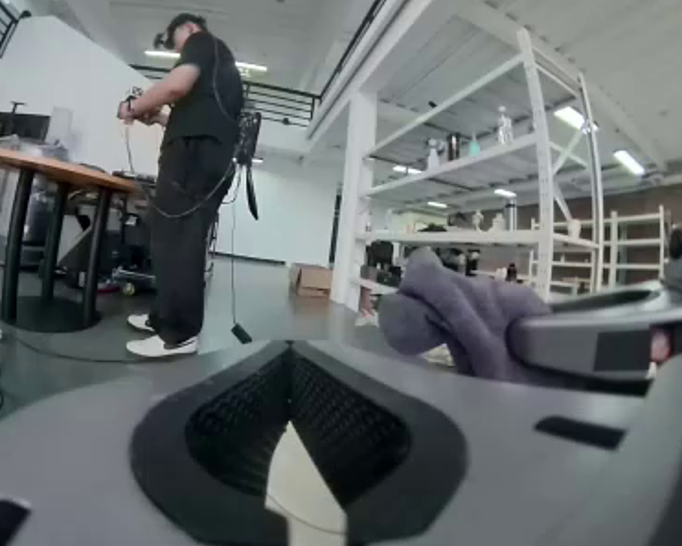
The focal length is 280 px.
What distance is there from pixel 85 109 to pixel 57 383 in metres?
3.759

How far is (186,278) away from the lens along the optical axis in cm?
100.4

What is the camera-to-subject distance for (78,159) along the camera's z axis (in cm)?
229.2

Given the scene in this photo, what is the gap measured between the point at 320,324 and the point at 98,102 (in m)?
3.888

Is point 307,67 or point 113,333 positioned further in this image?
point 307,67

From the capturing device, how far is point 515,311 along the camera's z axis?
174 mm

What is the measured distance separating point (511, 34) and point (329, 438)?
2.934 m

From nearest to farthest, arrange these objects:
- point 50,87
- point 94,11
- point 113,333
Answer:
point 113,333 → point 50,87 → point 94,11

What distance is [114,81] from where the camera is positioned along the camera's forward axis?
91.21 inches

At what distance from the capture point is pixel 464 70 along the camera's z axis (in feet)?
7.983

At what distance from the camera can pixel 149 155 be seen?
268.1 centimetres

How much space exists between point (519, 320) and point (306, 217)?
5.880 meters

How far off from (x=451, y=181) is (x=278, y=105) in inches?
176.13

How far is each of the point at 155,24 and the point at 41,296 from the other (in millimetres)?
7401

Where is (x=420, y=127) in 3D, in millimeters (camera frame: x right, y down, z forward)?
(636, -1057, 1908)

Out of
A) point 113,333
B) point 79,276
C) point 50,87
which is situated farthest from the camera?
point 50,87

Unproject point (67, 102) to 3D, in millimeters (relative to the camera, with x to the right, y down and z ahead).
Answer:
(-3570, -2076, 2056)

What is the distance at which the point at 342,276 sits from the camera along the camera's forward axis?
9.496 feet

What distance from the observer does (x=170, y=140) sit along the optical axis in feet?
2.904

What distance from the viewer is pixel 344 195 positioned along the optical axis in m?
2.931

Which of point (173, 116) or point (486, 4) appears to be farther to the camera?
point (486, 4)

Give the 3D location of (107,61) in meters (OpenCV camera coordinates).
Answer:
(-3.174, -2.798, 2.212)

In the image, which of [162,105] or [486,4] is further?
[486,4]
